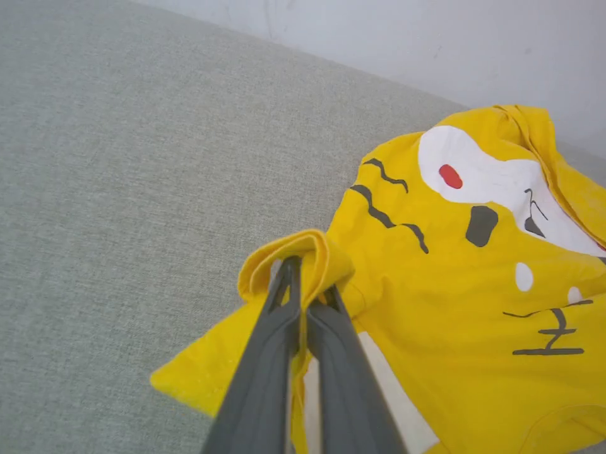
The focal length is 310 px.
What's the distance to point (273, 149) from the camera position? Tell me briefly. 23.5cm from the camera.
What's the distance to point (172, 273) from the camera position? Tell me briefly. 17.2cm from the camera.
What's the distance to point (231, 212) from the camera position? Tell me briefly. 19.7cm from the camera.
